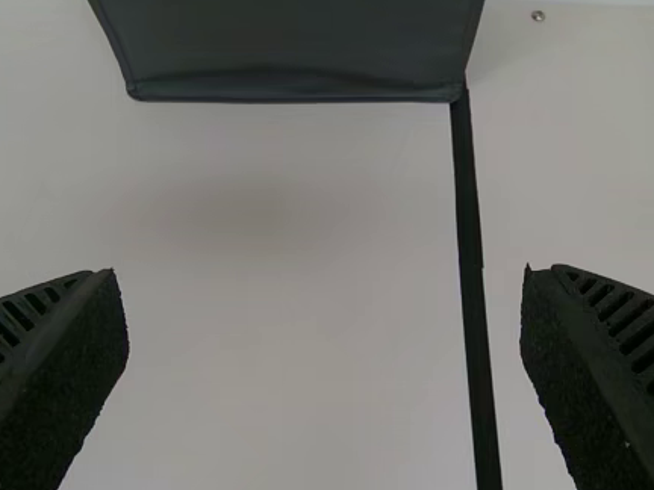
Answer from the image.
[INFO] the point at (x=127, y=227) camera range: 0.48 metres
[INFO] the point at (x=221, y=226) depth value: 0.48 metres
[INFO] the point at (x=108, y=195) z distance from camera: 0.50 metres
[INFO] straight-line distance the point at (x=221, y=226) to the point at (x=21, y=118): 0.21 metres
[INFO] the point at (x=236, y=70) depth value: 0.50 metres
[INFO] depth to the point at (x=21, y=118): 0.53 metres
